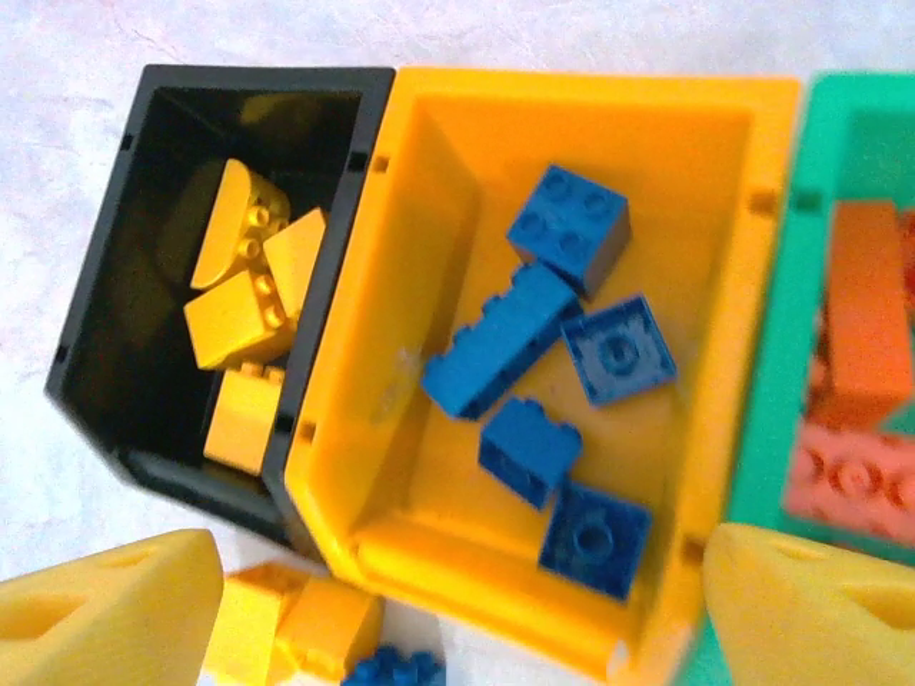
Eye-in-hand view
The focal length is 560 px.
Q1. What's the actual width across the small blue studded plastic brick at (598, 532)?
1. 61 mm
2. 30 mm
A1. 2

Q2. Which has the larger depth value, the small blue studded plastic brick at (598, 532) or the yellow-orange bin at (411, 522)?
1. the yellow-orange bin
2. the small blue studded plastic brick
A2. 1

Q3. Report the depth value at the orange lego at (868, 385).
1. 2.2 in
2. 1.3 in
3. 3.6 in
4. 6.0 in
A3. 4

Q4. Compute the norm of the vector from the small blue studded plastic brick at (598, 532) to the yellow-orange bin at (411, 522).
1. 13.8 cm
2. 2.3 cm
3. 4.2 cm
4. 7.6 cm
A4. 4

